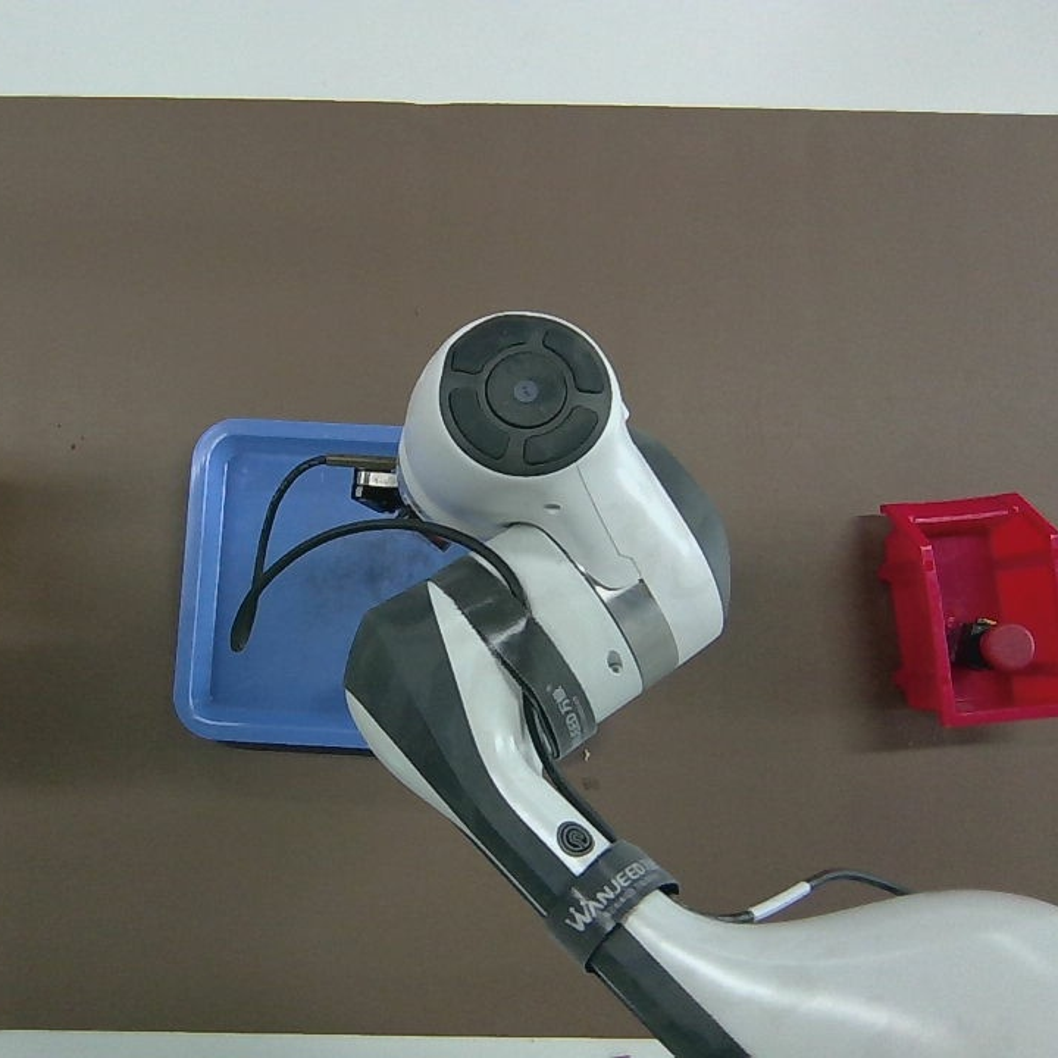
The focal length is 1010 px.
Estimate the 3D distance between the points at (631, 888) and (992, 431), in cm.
69.1
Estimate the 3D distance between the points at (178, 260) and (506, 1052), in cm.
71.9
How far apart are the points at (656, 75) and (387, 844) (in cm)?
71.4
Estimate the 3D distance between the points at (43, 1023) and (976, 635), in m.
0.810
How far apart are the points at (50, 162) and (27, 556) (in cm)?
35.0
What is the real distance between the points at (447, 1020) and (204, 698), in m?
0.326
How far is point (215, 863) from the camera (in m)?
0.824
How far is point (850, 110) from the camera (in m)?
0.897
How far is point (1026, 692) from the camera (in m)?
0.822
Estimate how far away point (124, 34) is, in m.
0.912
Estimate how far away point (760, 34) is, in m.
0.910
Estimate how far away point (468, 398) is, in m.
0.399
